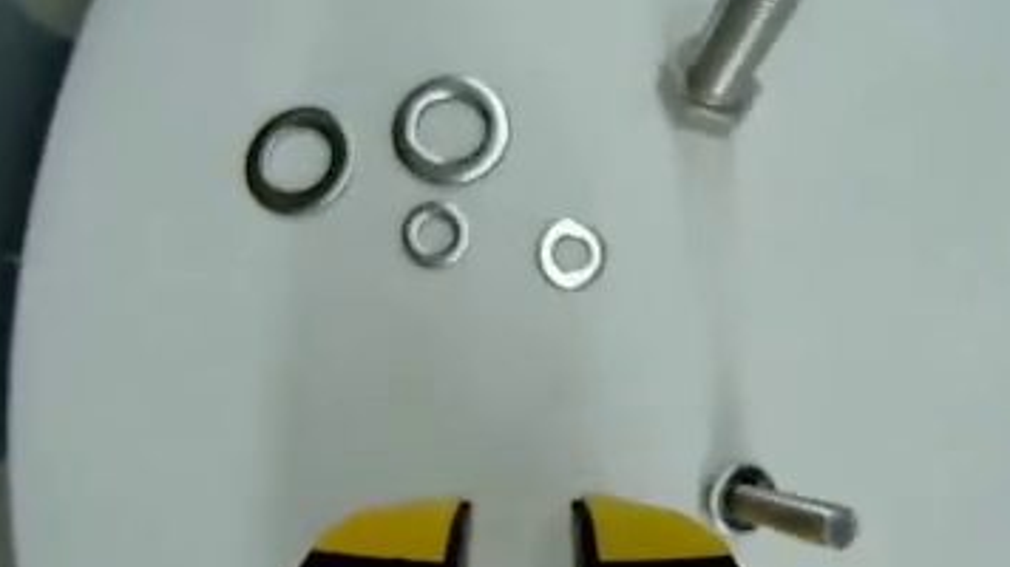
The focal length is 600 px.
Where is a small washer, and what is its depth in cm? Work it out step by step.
Position in the image: (571, 279)
Edges: (571, 219), (571, 290)
Size in pixels = 290 - 219 = 71 px
Actual size ~ 2.0 cm
Distance = focal length * actual size / size in pixels = 600 * 2.0 / 71 = 16.9 cm
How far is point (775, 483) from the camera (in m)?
0.149
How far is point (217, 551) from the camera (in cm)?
14.4
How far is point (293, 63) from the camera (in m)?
0.188
